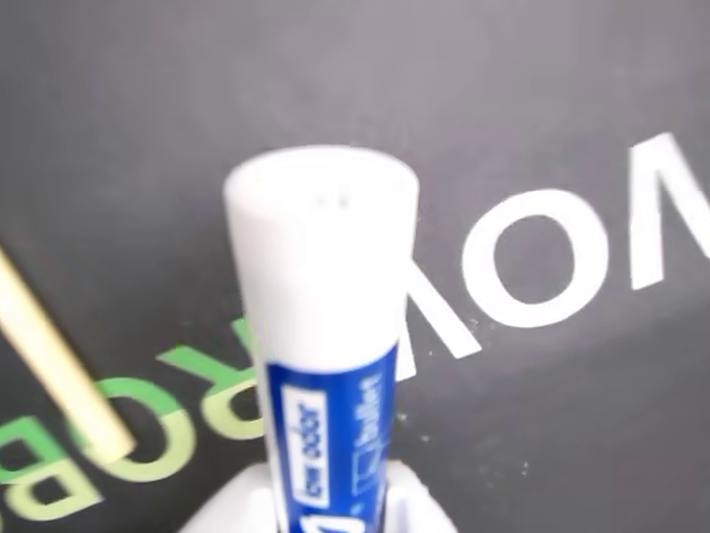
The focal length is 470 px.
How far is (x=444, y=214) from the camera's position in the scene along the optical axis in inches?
4.91

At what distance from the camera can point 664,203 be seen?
0.406 ft

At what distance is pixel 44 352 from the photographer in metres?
0.133

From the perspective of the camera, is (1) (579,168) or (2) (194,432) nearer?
(1) (579,168)

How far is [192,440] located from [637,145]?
15.3cm

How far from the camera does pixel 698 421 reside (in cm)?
15.1

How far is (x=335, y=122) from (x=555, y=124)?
5.3cm

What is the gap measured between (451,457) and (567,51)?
12.2cm

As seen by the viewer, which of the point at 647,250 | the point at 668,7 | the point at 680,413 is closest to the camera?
the point at 668,7

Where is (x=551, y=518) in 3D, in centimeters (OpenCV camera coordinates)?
(6.8, 8.8, 16.6)

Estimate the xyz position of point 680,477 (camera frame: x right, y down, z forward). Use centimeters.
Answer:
(10.9, 7.1, 16.0)

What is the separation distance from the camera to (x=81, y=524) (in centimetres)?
16.6

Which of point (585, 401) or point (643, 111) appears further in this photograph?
point (585, 401)

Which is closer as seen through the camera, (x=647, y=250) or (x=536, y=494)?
(x=647, y=250)

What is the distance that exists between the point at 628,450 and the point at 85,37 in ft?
0.635

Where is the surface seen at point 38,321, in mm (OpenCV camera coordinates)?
(-88, 15, 130)

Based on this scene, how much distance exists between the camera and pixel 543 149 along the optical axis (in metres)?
0.118

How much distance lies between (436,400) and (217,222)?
84 mm

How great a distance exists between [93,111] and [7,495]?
0.138m

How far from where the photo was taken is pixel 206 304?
135 millimetres

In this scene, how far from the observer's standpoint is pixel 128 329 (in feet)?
0.450

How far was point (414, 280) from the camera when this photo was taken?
0.433 ft

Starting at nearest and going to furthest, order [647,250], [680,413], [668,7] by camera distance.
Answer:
[668,7] < [647,250] < [680,413]
